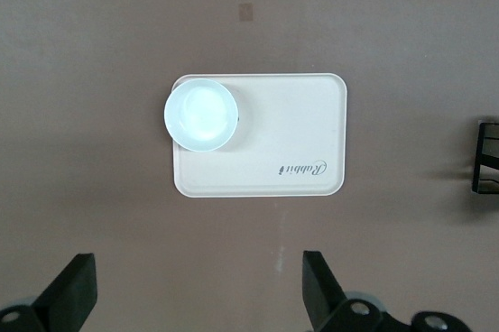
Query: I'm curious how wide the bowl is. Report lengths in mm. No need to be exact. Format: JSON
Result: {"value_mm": 119}
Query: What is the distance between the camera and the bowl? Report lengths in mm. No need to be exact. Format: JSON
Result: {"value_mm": 602}
